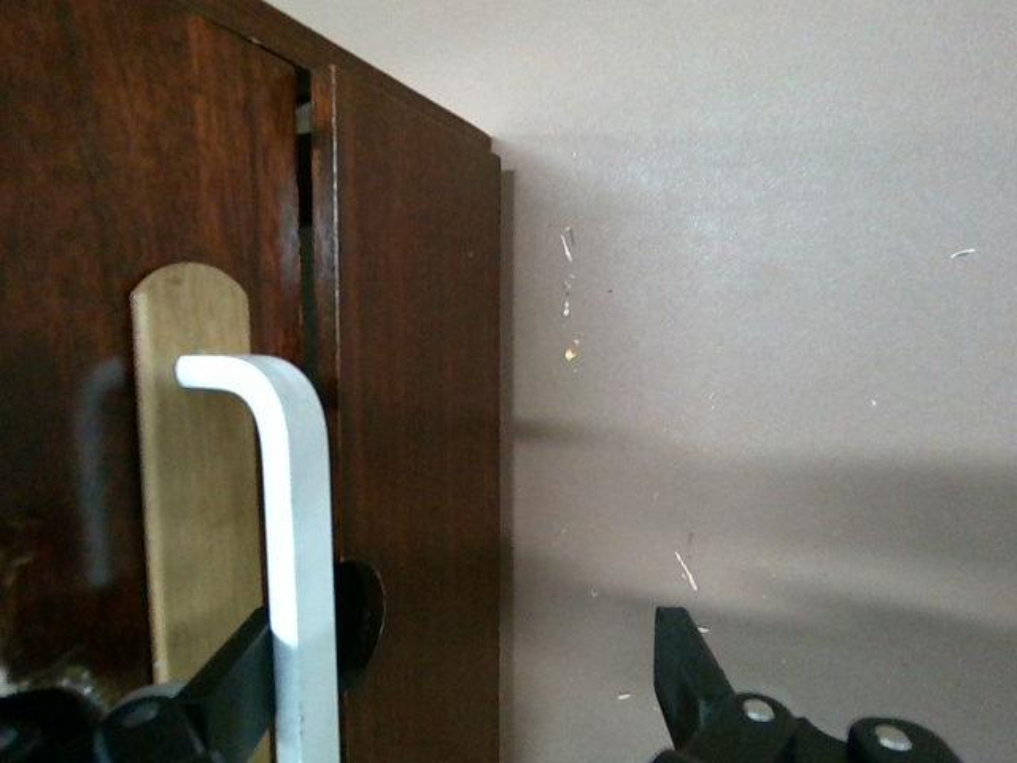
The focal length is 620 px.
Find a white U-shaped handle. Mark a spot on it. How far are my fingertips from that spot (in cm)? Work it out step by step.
Where the fingertips would meet: at (474, 621), depth ≈ 16.4 cm
White U-shaped handle: at (283, 404), depth ≈ 13.1 cm
Forward = object depth − fingertip depth = 13.1 − 16.4 = -3.3 cm
Right of the fingertips ≈ -3.9 cm
Down from the fingertips ≈ -5.9 cm
Distance = √(forward² + right² + down²) = √((-3.3)² + (-3.9)² + (-5.9)²) = 7.8 cm
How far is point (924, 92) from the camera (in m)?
0.20
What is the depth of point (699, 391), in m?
0.24
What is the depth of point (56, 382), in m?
0.12
